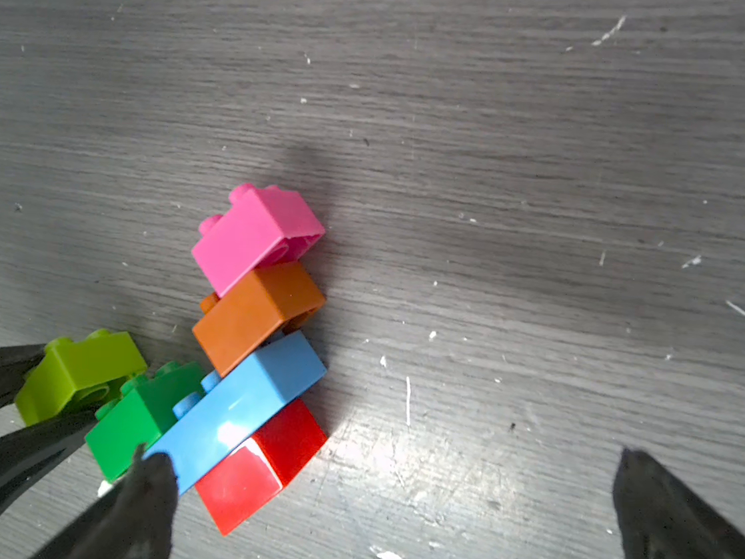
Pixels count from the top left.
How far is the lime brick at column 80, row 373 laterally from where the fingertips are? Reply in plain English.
The left/right gap between the gripper fingers and the lime brick at column 80, row 373 measures 13 cm to the left.
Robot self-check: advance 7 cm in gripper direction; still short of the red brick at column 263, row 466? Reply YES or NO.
NO
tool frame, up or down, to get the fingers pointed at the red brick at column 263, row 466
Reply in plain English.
To aim directly at the red brick at column 263, row 466, the end effector must shift, in its own frame, down.
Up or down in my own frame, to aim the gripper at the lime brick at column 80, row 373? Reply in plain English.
In gripper coordinates, the vertical direction toward the lime brick at column 80, row 373 is down.
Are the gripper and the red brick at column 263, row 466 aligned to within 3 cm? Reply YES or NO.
NO
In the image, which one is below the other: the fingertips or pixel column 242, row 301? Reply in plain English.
In the image, the fingertips are below pixel column 242, row 301.
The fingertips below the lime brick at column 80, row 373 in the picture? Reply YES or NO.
YES.
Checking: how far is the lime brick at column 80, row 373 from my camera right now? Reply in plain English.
The lime brick at column 80, row 373 has a depth from the camera of 17 cm.
